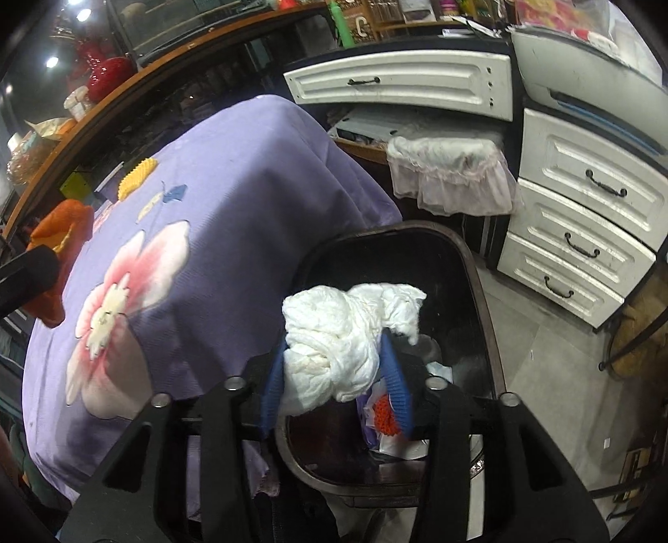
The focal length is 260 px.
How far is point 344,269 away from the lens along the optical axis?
35.9cm

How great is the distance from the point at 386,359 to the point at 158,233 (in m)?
0.176

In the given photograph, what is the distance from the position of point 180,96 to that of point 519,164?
9.795 feet

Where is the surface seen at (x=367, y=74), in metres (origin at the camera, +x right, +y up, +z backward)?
(0.085, 0.523, -0.539)

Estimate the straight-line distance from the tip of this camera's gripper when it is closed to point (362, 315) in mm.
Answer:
24

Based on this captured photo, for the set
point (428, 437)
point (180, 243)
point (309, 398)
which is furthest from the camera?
point (180, 243)

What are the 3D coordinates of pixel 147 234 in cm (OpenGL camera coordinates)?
(-15.4, 2.9, -16.7)

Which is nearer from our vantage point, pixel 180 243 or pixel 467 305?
pixel 180 243

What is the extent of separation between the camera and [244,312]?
0.175m

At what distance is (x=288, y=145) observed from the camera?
0.211m

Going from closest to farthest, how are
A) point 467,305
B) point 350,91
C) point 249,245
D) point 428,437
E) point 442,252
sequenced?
point 428,437, point 249,245, point 467,305, point 442,252, point 350,91

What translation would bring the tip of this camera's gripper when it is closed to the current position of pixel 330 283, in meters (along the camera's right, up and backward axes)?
(-0.009, 0.018, -0.230)

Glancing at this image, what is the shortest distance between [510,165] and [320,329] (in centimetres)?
60.7

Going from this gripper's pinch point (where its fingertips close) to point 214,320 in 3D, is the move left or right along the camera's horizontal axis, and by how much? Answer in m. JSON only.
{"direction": "left", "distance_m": 0.076}

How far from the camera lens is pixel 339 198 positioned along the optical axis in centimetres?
28.5

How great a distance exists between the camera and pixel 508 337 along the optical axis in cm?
63.8

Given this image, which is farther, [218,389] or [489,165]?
[489,165]

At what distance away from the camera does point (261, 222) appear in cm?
18.9

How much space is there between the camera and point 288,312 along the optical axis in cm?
11.8

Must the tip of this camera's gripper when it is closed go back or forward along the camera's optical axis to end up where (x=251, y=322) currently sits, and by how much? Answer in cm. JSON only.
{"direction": "forward", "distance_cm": 5.5}

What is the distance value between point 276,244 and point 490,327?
0.212 metres

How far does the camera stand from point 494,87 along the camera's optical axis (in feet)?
1.109

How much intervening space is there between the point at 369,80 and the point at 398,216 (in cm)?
40.5

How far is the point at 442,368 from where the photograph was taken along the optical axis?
378 millimetres

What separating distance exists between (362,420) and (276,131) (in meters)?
0.431

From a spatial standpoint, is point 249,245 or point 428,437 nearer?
point 428,437

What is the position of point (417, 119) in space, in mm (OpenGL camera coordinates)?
(267, 489, -703)
